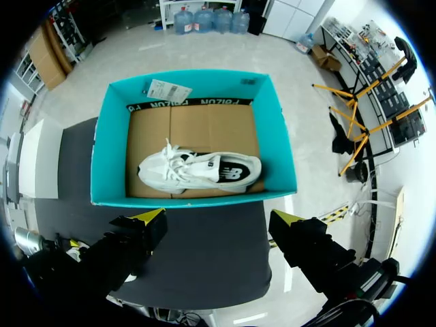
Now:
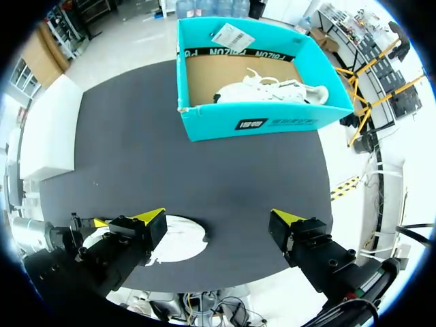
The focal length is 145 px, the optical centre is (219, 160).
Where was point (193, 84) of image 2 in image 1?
[132, 146]
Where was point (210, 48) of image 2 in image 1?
[150, 103]
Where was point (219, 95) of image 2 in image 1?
[139, 169]
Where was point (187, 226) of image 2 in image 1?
hidden
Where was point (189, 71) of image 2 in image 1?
[131, 129]
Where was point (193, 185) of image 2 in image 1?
hidden
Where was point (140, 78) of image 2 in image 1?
hidden
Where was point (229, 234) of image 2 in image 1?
[155, 274]
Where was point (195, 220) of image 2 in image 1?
hidden
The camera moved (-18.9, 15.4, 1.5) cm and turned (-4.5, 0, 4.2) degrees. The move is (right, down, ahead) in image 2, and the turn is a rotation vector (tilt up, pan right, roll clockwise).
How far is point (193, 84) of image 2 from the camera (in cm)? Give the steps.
Match in image 1: (132, 146)
Lens distortion: too large to triangulate
Depth by eye ≈ 34.8 cm
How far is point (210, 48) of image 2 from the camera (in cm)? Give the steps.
Match in image 1: (150, 103)
Lens distortion: too large to triangulate
Depth by eye ≈ 33.8 cm
